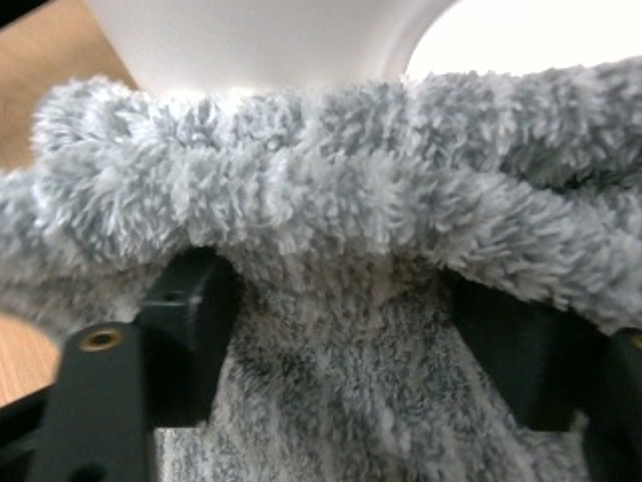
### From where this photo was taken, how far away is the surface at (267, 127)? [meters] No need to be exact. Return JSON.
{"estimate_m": 0.08}

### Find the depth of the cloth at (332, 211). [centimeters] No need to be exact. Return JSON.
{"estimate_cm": 7}

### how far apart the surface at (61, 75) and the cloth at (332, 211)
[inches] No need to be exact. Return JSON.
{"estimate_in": 14}

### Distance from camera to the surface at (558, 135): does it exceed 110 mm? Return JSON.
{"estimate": false}

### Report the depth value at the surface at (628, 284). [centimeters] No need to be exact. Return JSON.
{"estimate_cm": 7}

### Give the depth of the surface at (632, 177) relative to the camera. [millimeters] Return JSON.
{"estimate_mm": 77}

